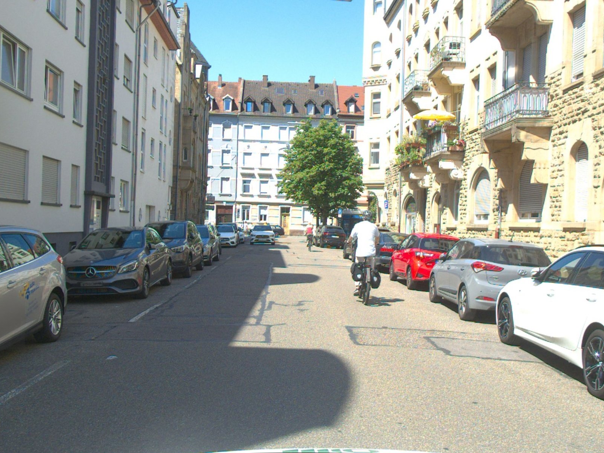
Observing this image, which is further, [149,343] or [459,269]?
[459,269]

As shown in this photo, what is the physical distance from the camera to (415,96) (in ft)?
103

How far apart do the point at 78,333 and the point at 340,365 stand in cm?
414

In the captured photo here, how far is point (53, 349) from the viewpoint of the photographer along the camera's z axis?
24.8 feet

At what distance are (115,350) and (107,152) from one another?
19.4 m

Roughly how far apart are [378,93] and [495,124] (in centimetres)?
2541

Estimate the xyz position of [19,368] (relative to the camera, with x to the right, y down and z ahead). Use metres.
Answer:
(-3.00, 1.44, 6.47)

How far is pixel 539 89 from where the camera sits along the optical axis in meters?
17.6

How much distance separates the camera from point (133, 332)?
28.1 ft

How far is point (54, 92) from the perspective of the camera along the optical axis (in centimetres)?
2011

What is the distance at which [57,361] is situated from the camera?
674 centimetres

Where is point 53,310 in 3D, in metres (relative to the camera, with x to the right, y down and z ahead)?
(-3.19, 1.03, 7.80)

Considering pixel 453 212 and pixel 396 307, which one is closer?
pixel 396 307

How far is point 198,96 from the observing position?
56034 mm

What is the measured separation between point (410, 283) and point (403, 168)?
55.2ft

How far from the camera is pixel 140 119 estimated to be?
31894 millimetres

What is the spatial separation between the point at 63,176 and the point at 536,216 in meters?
15.4

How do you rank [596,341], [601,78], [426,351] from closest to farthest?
[596,341], [426,351], [601,78]

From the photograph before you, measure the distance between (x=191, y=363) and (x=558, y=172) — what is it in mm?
13573

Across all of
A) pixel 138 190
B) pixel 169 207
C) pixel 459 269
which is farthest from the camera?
pixel 169 207

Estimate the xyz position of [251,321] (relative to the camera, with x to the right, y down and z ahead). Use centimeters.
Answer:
(-81, 145, 980)

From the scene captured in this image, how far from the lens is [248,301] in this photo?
1211cm

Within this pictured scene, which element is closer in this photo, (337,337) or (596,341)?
(596,341)
